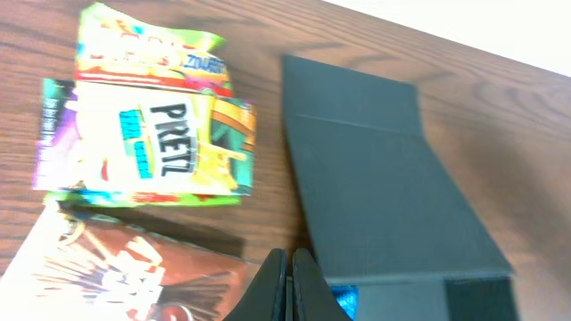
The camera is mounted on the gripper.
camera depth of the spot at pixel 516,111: 0.486 meters
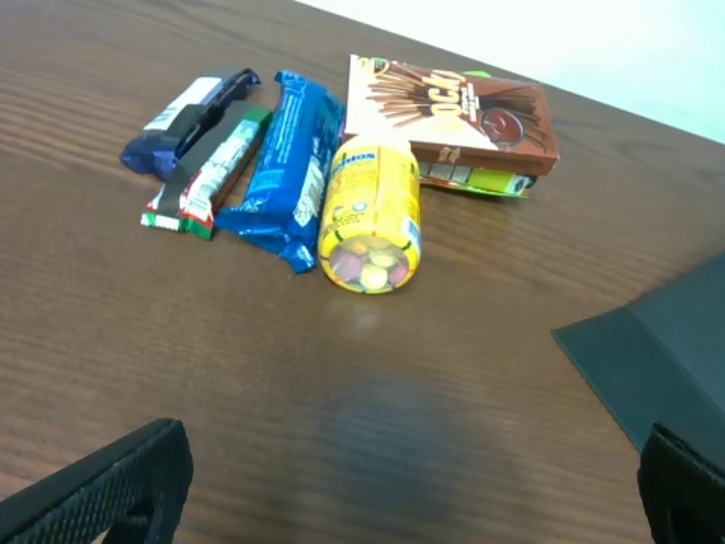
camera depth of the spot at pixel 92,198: 0.295 meters
